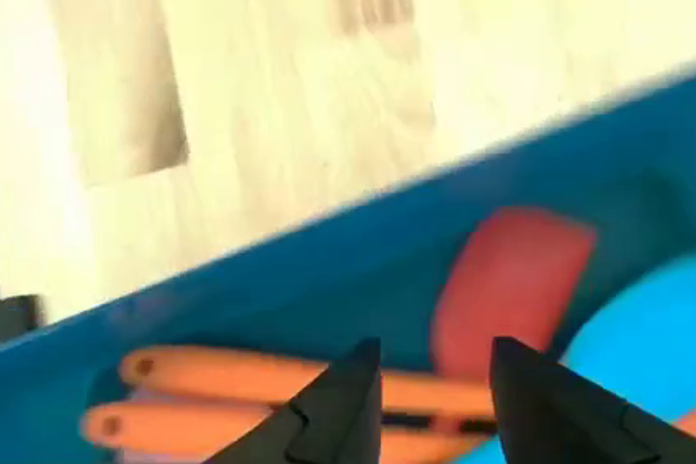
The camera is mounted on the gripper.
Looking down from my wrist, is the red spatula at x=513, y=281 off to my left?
no
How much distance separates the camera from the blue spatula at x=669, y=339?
5.9 in.
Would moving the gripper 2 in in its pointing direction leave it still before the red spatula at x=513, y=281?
yes
